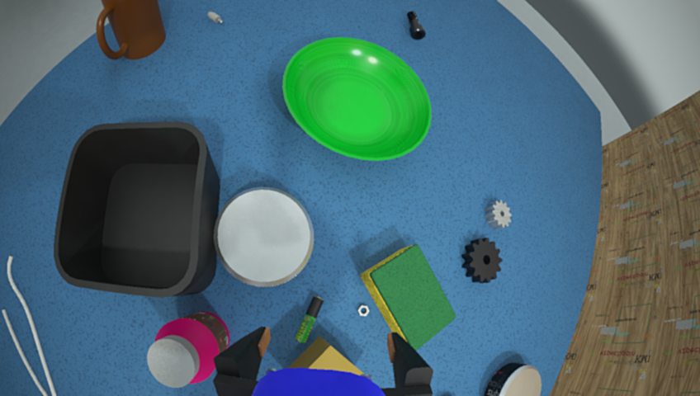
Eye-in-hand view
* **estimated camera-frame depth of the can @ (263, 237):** 0.22 m.
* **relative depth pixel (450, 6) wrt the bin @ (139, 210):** 0.27 m.
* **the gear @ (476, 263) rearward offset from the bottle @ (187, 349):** 0.17 m.
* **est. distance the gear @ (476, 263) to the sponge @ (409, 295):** 0.10 m.
